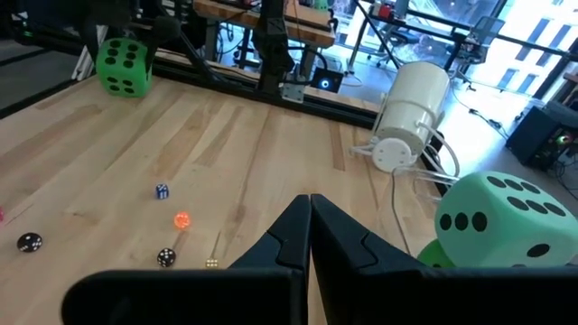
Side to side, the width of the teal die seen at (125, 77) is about 8.0 cm.
